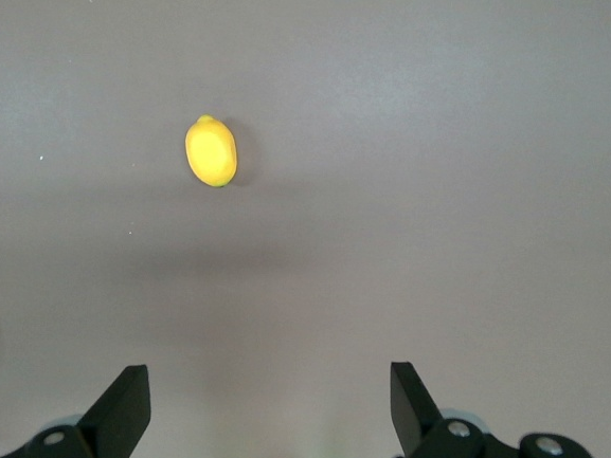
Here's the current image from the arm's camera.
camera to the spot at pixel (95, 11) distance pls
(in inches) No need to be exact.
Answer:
20 in.
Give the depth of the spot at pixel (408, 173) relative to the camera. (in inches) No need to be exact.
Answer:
22 in.
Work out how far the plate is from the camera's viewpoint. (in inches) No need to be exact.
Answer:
Not visible.
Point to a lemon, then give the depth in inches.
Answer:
(212, 151), 20 in
